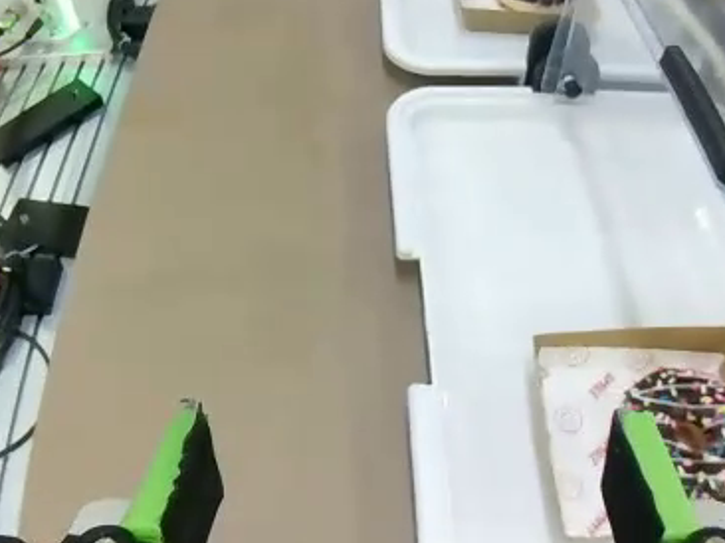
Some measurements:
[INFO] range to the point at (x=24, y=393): 60.1cm
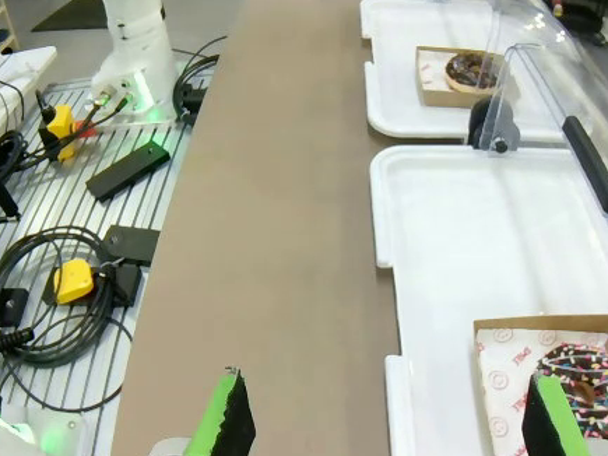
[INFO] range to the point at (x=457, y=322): 44.5cm
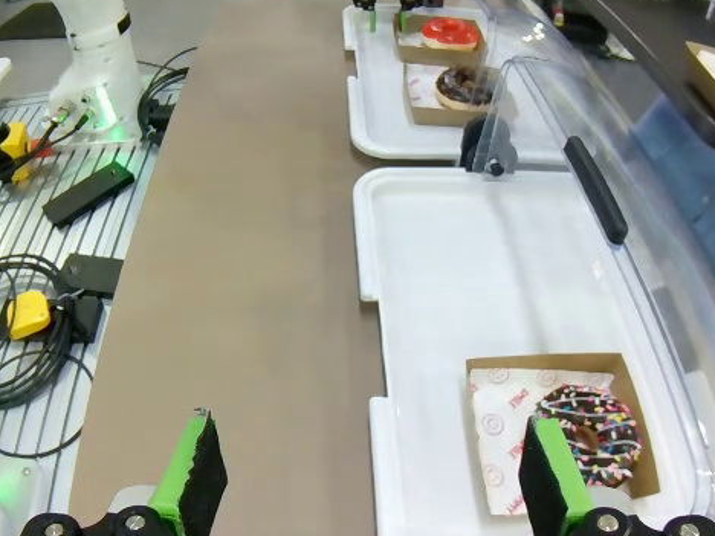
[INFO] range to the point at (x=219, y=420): 42.5cm
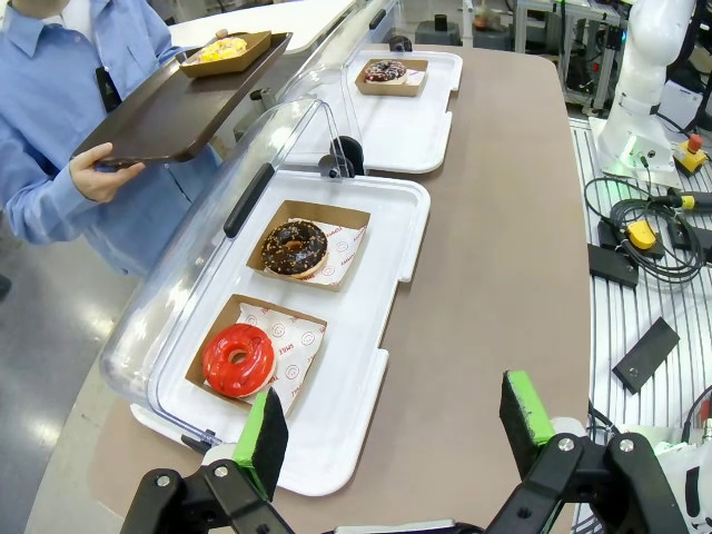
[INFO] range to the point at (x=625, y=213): 71.0cm
